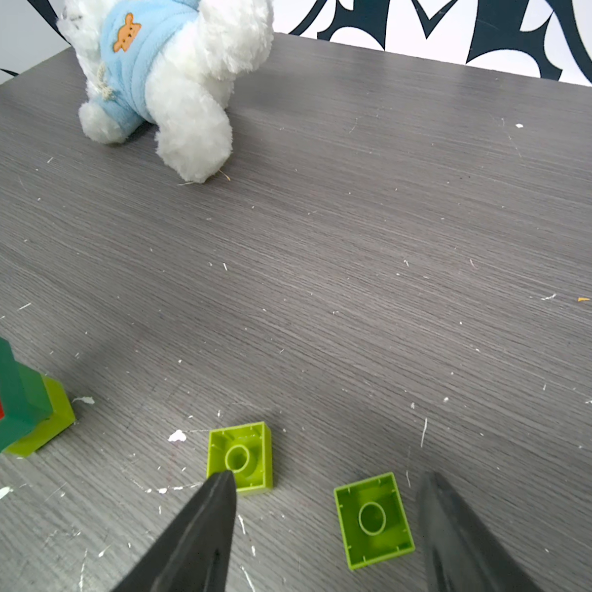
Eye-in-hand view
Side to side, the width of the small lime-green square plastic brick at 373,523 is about 3 cm.
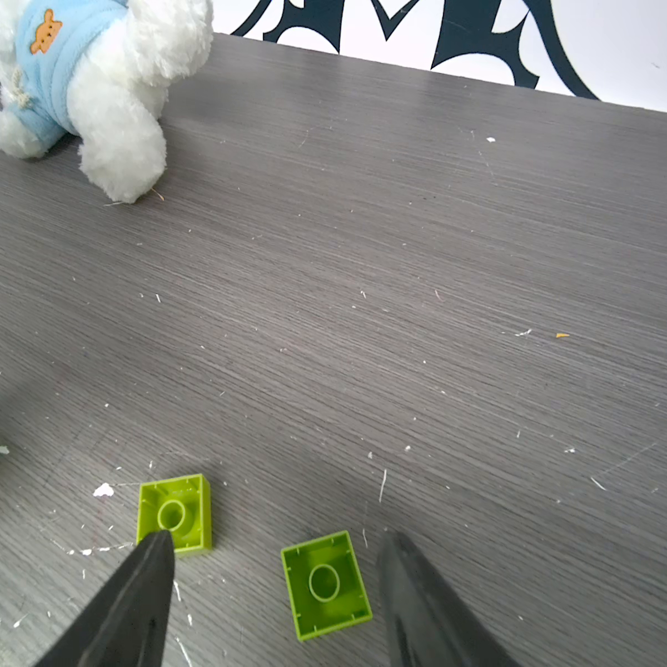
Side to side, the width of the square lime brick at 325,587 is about 3 cm.
